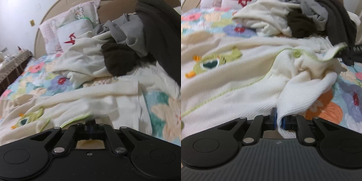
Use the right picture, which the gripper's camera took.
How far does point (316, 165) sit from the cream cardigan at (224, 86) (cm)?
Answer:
17.5 centimeters.
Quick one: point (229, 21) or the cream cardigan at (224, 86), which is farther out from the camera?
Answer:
Point (229, 21).
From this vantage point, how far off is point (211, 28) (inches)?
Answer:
13.2 inches.
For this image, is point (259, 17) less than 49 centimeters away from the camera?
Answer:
Yep.
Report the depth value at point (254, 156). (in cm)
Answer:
4.9 centimeters.
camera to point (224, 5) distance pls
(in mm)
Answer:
516 millimeters.
